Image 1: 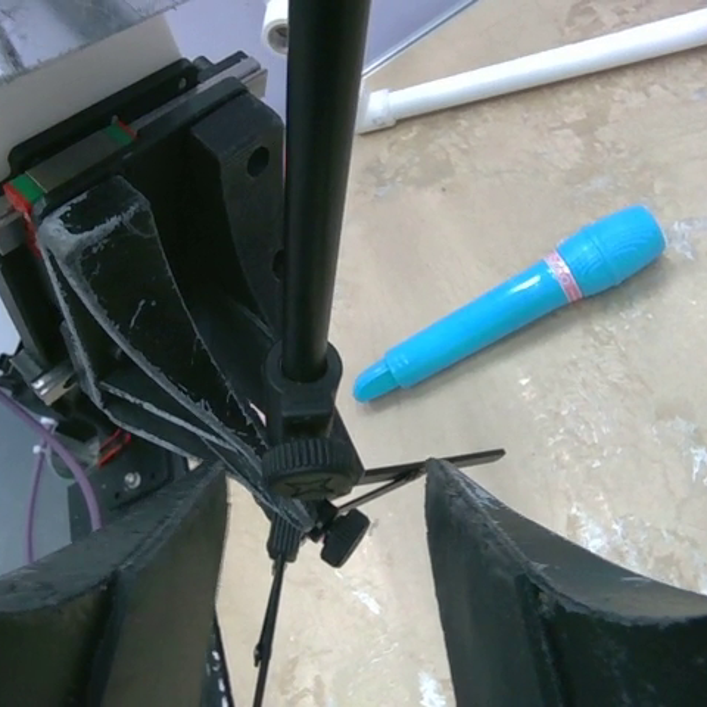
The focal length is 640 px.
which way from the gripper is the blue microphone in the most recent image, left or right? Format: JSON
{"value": "right"}
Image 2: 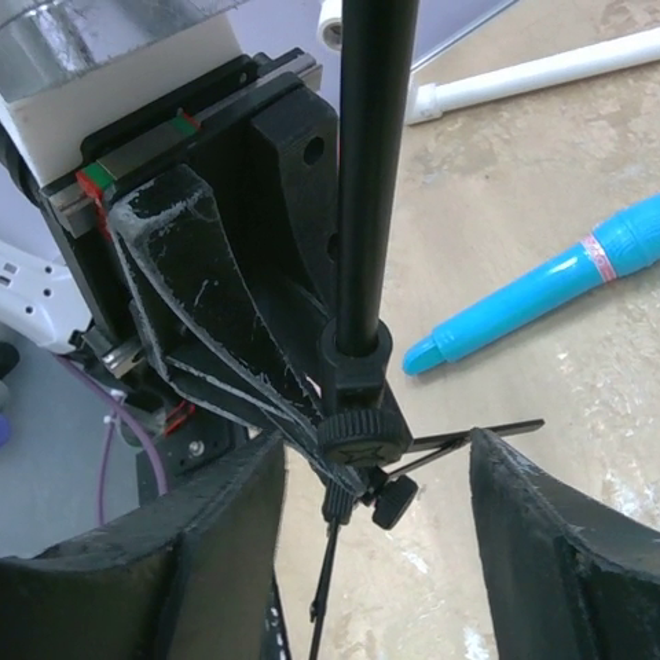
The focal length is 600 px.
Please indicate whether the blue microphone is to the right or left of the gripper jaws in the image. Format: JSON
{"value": "right"}
